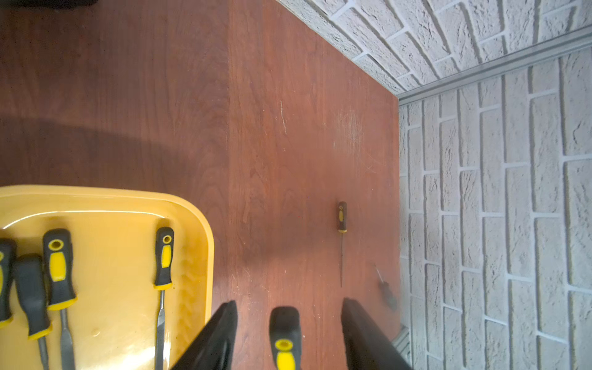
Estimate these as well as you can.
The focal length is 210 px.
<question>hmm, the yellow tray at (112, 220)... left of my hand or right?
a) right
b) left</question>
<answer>b)</answer>
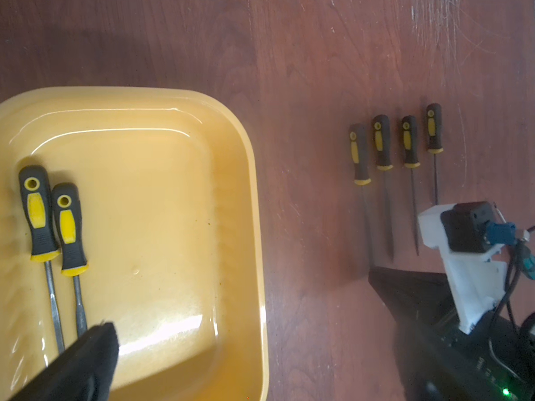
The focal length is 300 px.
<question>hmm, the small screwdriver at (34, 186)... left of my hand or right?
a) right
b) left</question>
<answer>b)</answer>
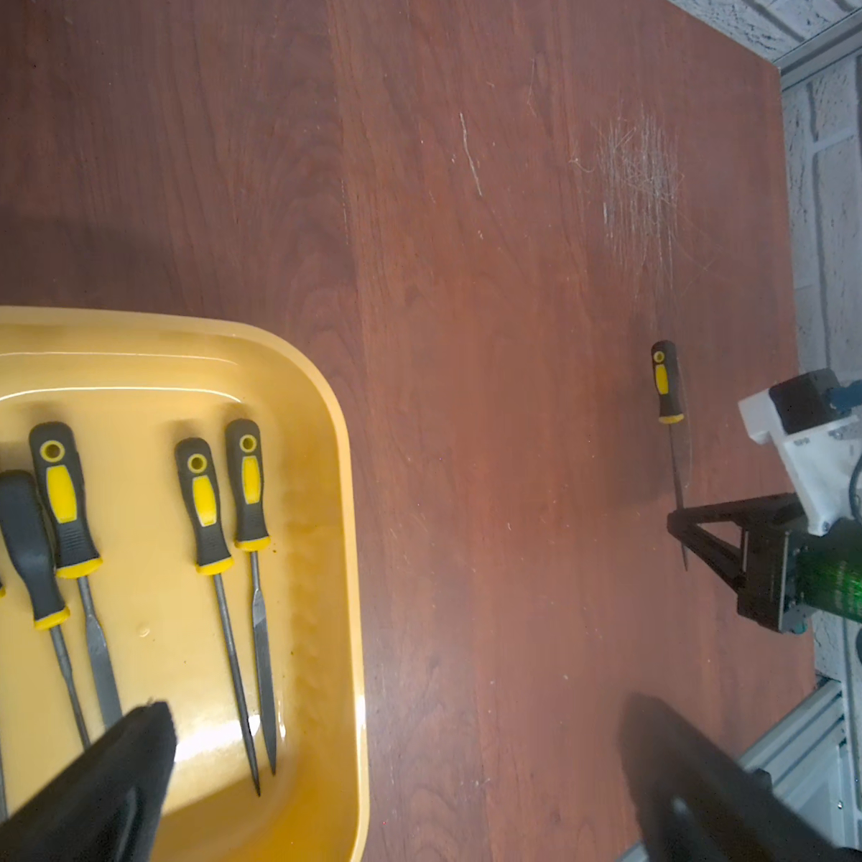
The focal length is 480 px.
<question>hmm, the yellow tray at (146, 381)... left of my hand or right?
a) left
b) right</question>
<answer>a)</answer>
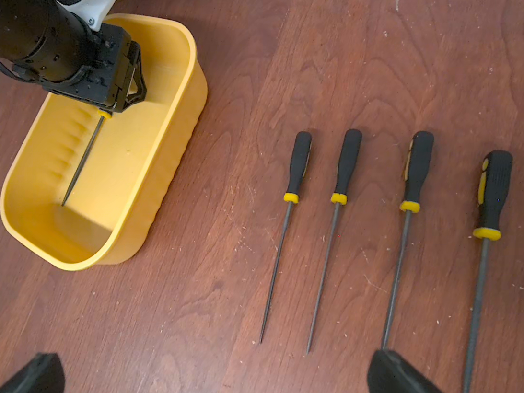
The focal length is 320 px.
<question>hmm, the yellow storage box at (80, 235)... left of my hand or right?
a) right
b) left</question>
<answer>b)</answer>
